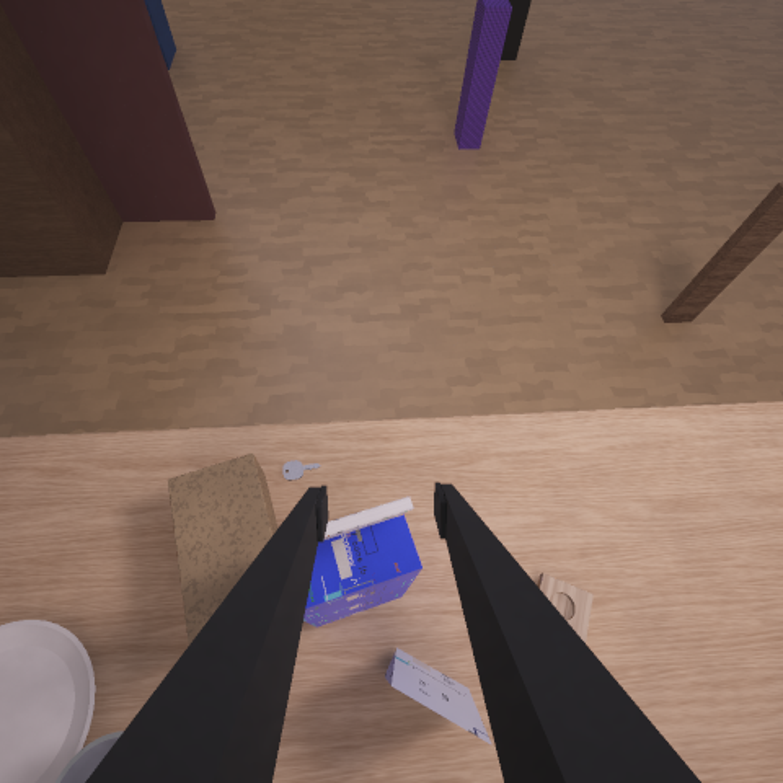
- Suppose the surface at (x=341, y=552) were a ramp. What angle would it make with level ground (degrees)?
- 0°
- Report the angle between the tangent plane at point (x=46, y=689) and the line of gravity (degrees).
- 90°
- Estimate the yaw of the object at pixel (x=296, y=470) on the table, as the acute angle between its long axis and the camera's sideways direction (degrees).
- 12°
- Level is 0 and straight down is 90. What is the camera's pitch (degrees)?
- 60°
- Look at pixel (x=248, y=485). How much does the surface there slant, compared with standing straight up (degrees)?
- 90°
